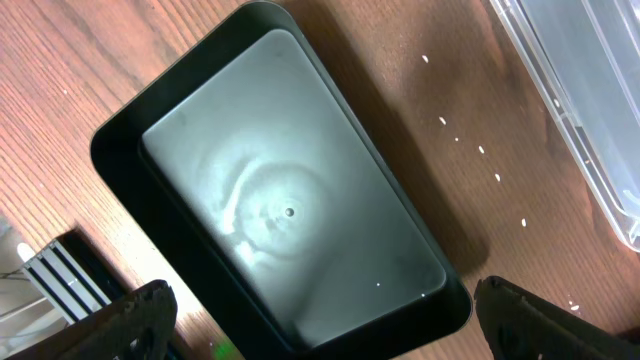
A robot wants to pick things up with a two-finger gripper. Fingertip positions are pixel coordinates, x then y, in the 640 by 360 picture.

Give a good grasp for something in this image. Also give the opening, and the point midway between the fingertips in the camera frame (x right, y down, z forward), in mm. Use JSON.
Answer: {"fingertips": [[48, 235], [93, 308]], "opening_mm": 85, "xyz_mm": [-251, 92, 320]}

